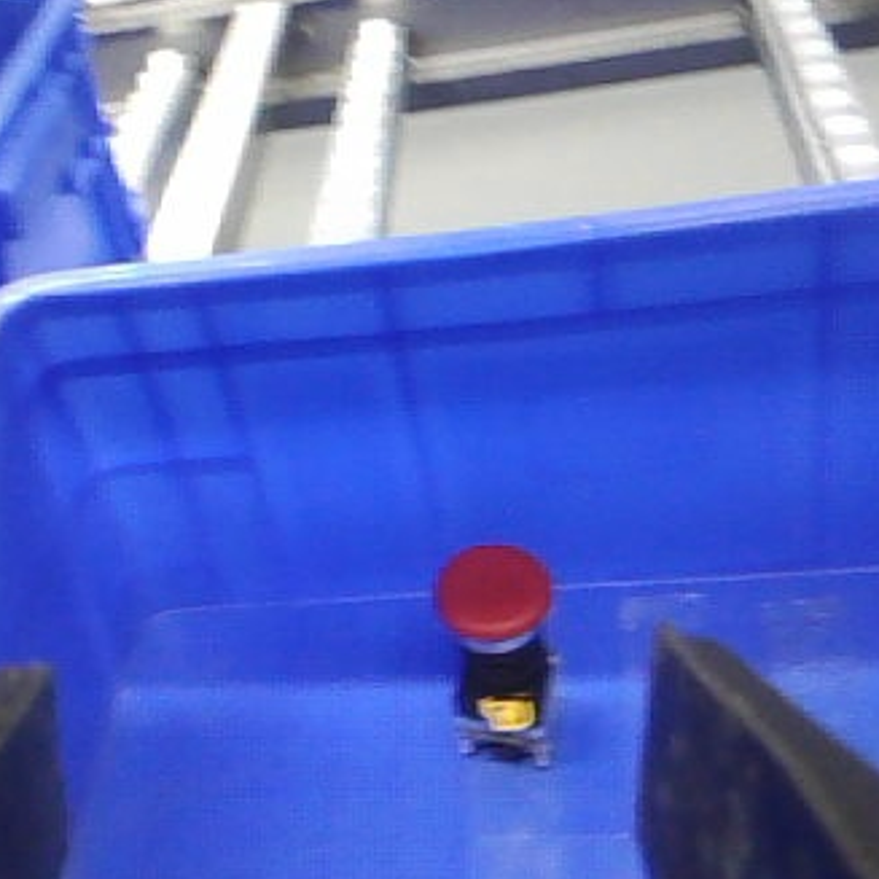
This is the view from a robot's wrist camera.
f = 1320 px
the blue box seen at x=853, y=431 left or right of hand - right
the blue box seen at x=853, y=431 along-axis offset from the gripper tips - 32.4cm
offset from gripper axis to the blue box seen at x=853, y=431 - right by 17.6cm; down by 10.3cm
